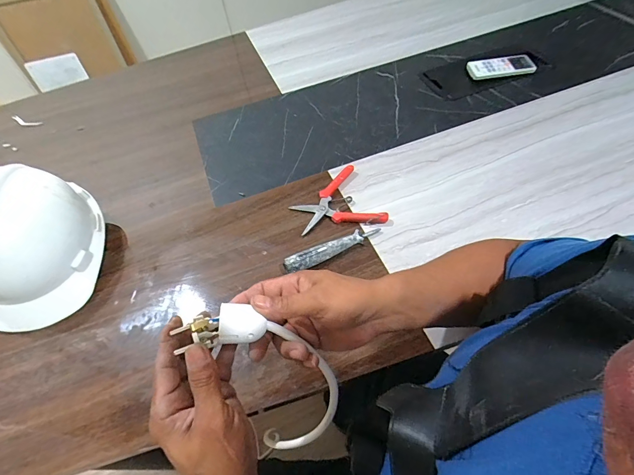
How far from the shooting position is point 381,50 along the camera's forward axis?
898mm

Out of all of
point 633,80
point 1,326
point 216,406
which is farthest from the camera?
point 633,80

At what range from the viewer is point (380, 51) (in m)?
0.894

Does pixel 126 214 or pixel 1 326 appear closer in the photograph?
pixel 1 326

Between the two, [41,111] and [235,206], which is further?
[41,111]

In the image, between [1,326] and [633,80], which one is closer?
[1,326]

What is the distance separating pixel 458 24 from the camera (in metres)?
0.910

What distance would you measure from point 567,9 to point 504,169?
0.655 m

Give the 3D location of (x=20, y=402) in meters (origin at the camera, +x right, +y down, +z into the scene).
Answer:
(-0.407, 0.227, 0.460)

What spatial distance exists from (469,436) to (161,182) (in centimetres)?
67.7

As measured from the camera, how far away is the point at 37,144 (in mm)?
806

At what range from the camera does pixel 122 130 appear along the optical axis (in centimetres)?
82.5

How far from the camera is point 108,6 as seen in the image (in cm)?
201.9

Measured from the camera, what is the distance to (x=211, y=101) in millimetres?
884

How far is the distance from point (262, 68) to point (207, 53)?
0.183 m

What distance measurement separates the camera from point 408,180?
2.073 feet

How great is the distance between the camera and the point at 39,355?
1.632ft

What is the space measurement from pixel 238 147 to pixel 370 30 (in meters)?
0.521

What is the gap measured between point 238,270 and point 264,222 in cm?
10.5

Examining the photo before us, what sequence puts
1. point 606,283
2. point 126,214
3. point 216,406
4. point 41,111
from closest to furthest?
1. point 606,283
2. point 216,406
3. point 126,214
4. point 41,111

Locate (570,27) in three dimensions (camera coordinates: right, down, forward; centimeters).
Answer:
(64.4, -53.3, 84.9)

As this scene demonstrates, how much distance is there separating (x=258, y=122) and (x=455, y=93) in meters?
0.449

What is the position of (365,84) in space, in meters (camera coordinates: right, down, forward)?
(0.121, -0.379, 0.831)
